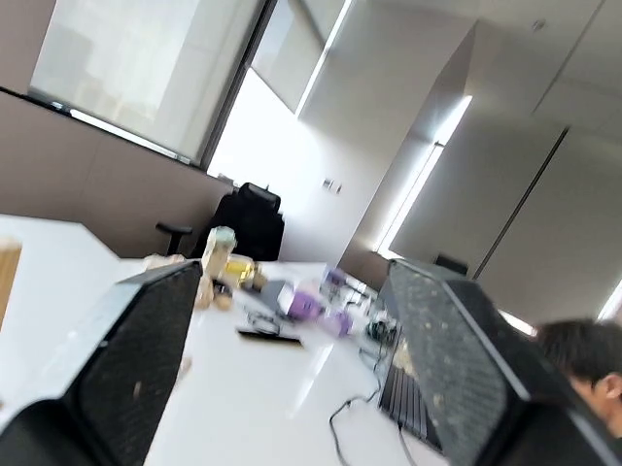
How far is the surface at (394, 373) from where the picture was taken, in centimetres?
76
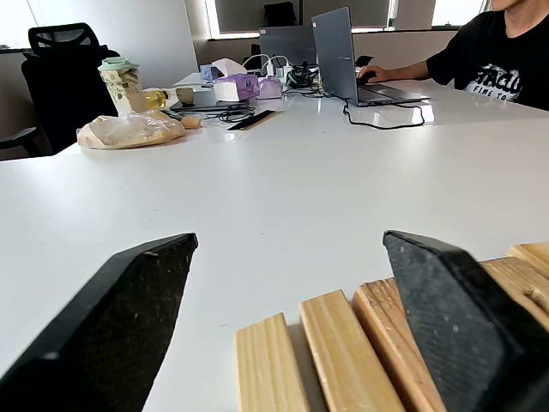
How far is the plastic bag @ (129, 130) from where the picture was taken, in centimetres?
56
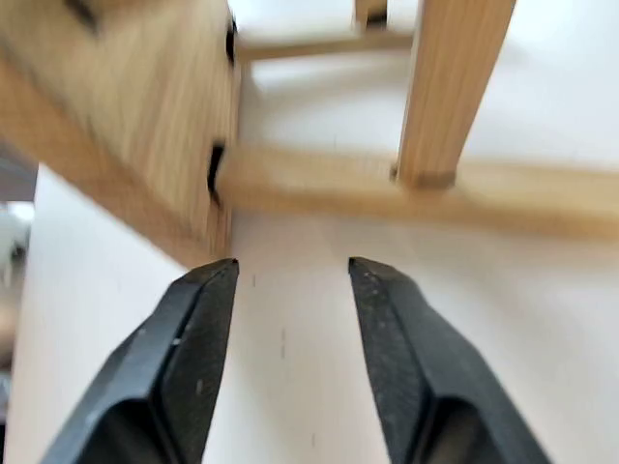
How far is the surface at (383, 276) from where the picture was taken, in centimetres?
8
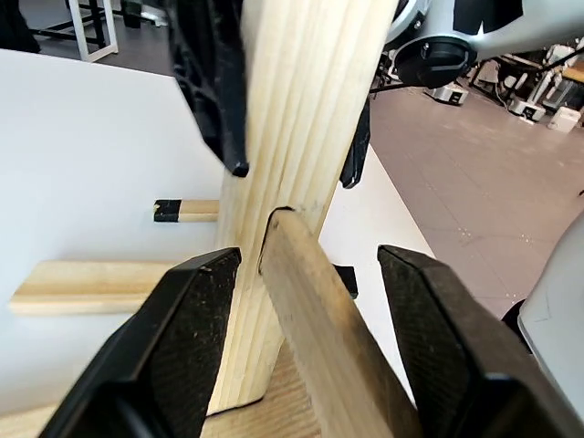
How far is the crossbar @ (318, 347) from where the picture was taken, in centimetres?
8
